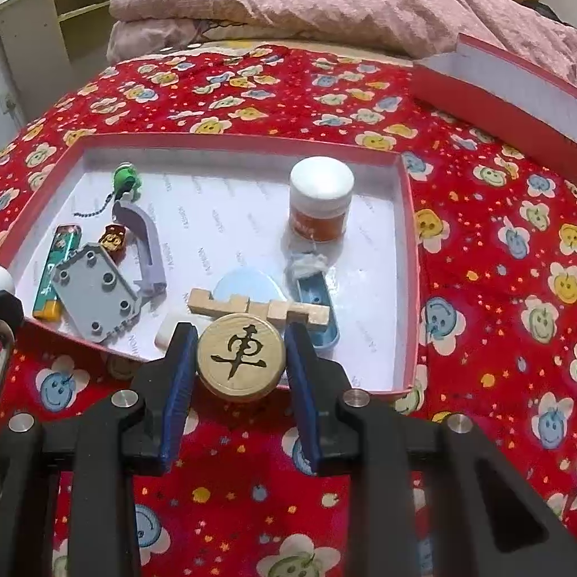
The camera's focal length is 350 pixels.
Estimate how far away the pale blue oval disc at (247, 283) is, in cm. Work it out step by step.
Real size: about 3.6 cm
Opposite edges: (217, 282), (278, 284)
Size in pixels = sqrt((278 - 217)^2 + (284 - 282)^2) = 61 px
Depth = focal length * real size / size in pixels = 350 * 3.6 / 61 = 20.7 cm
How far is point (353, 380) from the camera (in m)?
0.177
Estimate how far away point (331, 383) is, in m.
0.088
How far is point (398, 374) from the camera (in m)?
0.167
